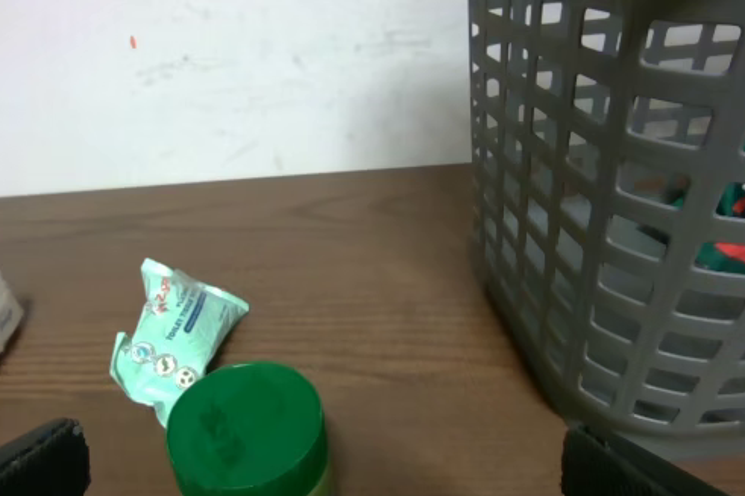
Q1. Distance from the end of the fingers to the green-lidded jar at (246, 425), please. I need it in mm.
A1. About 116 millimeters straight-line.

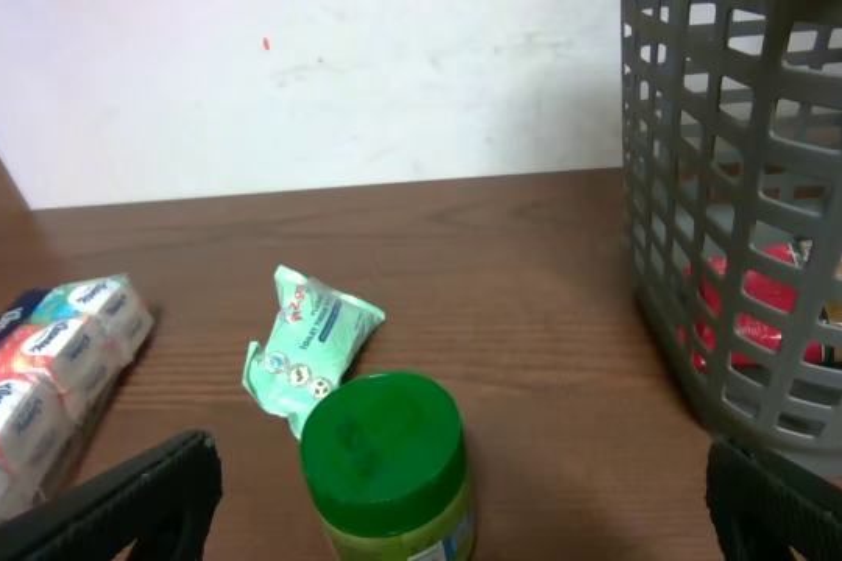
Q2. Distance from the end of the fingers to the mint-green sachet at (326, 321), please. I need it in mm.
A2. About 256 millimeters straight-line.

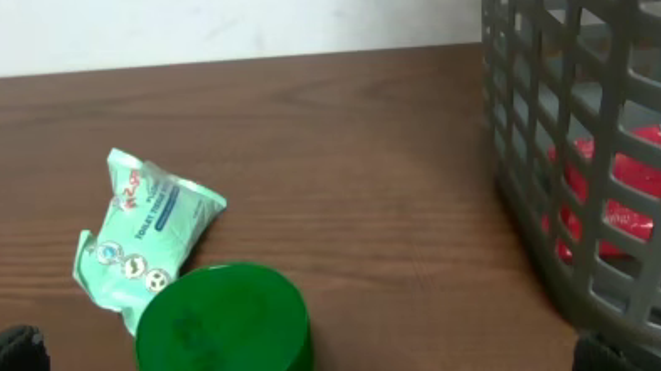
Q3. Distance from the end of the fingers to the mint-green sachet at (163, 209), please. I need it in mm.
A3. About 257 millimeters straight-line.

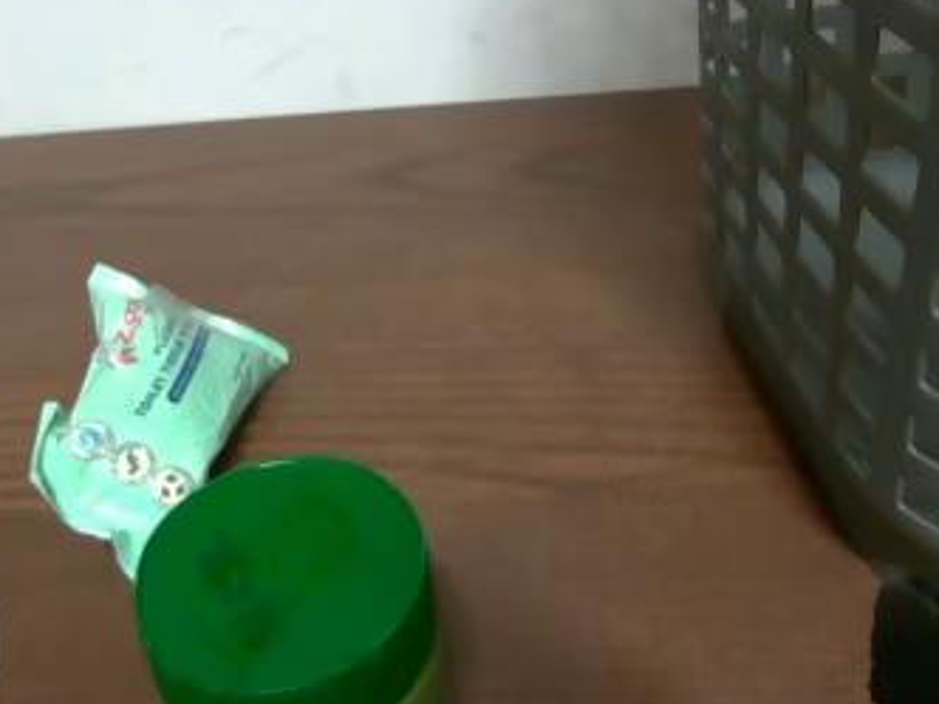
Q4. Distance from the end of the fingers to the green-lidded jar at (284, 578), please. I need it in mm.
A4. About 116 millimeters straight-line.

